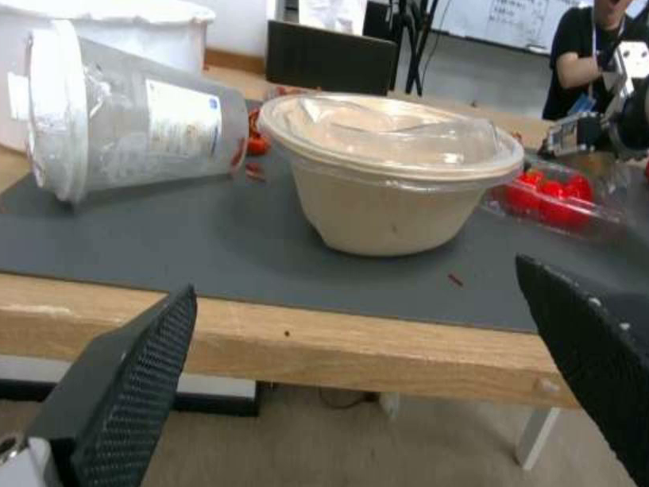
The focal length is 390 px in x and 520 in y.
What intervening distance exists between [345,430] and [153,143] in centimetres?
101.9

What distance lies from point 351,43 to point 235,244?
19.74 inches

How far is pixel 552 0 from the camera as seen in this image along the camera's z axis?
254.1 centimetres

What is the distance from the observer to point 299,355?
217 mm

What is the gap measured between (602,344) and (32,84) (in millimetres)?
285

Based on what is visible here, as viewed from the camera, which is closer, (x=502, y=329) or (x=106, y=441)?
(x=106, y=441)

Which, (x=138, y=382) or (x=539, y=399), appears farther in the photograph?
(x=539, y=399)

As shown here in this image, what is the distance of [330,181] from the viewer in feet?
0.791

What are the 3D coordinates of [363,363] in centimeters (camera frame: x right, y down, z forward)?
(2.2, 5.1, 22.0)

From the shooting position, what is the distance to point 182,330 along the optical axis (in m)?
0.106

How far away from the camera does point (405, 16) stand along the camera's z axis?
197.3 centimetres

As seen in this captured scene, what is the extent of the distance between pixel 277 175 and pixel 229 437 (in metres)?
0.874

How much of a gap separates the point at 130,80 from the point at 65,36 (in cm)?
4.1

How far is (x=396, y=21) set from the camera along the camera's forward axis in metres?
2.038

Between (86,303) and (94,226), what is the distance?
0.216 feet

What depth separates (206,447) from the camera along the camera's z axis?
3.446ft

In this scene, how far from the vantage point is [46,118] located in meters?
0.230

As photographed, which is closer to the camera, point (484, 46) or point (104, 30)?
point (104, 30)

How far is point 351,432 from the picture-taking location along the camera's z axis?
1157mm

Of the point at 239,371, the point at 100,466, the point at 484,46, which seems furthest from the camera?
the point at 484,46

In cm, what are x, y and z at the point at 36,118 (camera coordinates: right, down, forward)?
(-17.1, -5.6, 22.7)

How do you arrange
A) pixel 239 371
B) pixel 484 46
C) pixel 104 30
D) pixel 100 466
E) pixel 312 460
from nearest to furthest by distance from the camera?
pixel 100 466, pixel 239 371, pixel 104 30, pixel 312 460, pixel 484 46

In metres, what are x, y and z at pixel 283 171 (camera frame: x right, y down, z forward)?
(-0.040, -0.053, 0.380)
